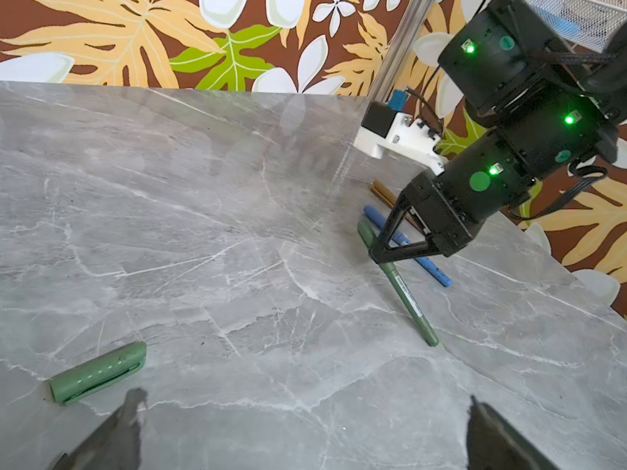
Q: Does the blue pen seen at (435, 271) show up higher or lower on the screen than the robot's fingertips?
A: The blue pen seen at (435, 271) is higher in the picture.
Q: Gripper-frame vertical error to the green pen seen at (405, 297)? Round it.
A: The gripper should go 15 cm down.
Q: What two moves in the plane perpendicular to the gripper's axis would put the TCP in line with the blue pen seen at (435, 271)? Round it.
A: Go 17 cm right and 17 cm down.
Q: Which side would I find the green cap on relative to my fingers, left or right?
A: Left, judging by the image.
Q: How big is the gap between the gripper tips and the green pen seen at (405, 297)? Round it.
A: It measures 31 cm.
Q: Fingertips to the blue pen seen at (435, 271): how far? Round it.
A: 39 cm.
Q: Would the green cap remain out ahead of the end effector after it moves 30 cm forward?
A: no
